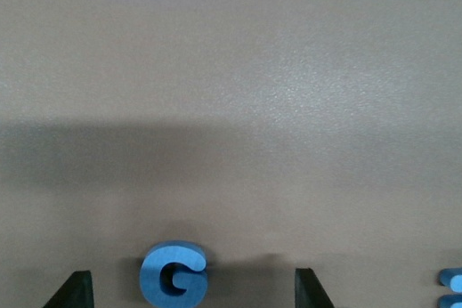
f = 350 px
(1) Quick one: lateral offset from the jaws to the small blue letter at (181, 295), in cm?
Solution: Left 0.6 cm
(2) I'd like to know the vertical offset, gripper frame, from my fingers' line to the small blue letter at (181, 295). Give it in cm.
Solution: Down 0.7 cm
